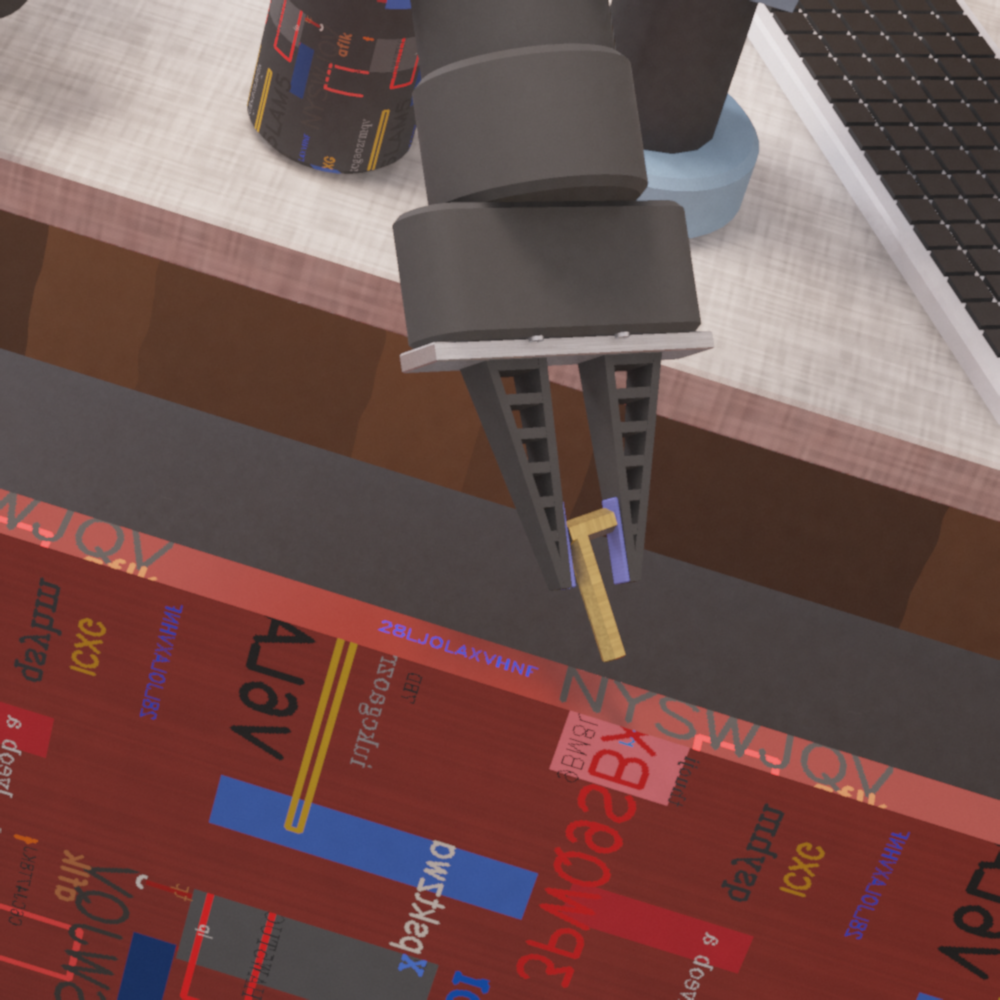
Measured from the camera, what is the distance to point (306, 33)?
1396mm

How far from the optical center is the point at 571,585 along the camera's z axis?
3.322ft

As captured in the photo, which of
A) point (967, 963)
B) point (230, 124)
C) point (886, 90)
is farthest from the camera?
point (886, 90)

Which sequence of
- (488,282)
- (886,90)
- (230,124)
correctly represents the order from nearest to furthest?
(488,282) → (230,124) → (886,90)

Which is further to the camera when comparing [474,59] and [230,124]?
[230,124]

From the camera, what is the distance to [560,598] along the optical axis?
7.430 ft

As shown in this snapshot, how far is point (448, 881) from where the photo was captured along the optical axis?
1.087 metres

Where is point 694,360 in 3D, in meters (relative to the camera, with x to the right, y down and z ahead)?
(0.084, -0.060, 1.401)

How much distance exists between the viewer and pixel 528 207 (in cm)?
101.3

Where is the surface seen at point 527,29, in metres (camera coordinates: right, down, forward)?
(0.009, -0.146, 1.007)

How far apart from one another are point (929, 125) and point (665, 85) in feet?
0.624

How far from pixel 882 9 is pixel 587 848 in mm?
692

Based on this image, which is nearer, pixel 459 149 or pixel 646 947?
pixel 459 149

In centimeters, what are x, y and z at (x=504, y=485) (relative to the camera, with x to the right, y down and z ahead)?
(0.3, -1.0, 231.5)

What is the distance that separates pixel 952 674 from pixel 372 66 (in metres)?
1.027

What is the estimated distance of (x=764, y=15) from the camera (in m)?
1.607

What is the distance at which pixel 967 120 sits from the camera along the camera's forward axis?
157.1 centimetres

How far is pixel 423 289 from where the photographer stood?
995mm

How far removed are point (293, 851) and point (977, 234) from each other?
55.3 centimetres

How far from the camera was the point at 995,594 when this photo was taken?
229.2cm

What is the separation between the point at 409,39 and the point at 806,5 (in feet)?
0.971

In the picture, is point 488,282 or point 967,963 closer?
point 488,282

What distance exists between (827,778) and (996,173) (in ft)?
1.894
